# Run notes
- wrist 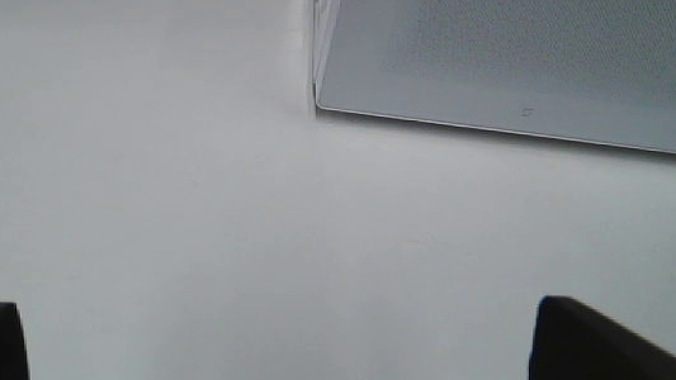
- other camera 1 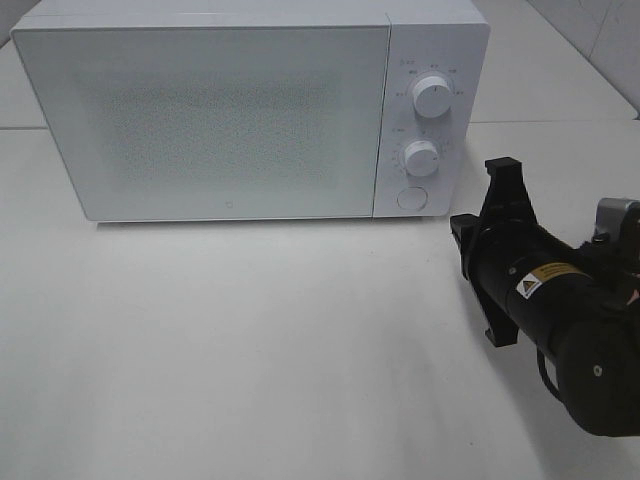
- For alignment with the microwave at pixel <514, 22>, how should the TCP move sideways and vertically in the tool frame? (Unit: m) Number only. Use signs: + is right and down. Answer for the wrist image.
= 0.162, -0.023
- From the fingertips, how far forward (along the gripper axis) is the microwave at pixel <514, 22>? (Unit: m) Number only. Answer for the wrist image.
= 0.337
